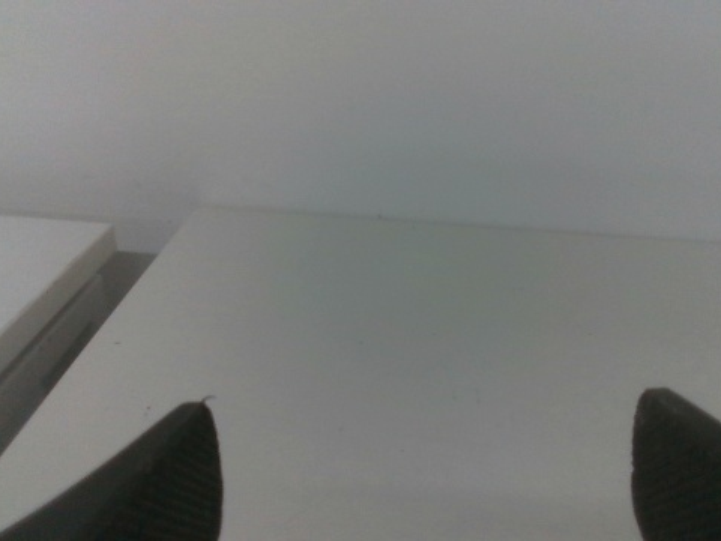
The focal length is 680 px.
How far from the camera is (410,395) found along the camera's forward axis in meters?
0.41

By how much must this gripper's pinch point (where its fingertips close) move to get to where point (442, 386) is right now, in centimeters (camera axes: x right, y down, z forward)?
(4.0, 4.2, 30.4)

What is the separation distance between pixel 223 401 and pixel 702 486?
0.34 m

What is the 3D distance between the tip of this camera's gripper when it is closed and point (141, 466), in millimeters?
48

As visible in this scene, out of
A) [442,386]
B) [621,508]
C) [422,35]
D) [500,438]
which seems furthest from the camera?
[422,35]

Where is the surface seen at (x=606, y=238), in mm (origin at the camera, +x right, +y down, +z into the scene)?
(235, -31, 639)

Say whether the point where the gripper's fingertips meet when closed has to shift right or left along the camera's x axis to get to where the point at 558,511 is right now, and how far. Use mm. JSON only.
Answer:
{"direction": "right", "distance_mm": 87}

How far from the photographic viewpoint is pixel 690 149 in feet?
1.98

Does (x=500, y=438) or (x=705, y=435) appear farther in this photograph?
(x=500, y=438)

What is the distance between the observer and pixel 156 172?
2.132 ft

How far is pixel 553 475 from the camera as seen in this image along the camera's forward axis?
1.174 ft

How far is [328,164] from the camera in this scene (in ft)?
2.08

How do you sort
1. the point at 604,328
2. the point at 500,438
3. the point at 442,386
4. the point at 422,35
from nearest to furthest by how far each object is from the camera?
1. the point at 500,438
2. the point at 442,386
3. the point at 604,328
4. the point at 422,35

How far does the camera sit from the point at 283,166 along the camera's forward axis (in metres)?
0.64

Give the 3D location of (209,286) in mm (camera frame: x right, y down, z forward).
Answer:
(-113, 12, 522)

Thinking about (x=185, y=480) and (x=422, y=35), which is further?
(x=422, y=35)

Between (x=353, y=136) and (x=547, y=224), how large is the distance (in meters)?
0.20

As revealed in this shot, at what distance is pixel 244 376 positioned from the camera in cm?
42.6

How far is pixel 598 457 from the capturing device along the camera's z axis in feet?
1.22

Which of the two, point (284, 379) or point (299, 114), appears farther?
point (299, 114)

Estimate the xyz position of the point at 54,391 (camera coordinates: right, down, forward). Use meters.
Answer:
(-0.177, 0.070, 0.410)

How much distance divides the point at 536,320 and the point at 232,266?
0.24 metres

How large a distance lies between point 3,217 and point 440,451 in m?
0.46

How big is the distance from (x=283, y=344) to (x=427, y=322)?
10.5cm

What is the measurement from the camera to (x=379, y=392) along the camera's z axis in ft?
1.36

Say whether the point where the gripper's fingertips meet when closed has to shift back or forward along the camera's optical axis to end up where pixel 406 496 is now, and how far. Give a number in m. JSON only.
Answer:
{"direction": "forward", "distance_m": 0.224}

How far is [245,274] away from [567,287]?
0.851ft
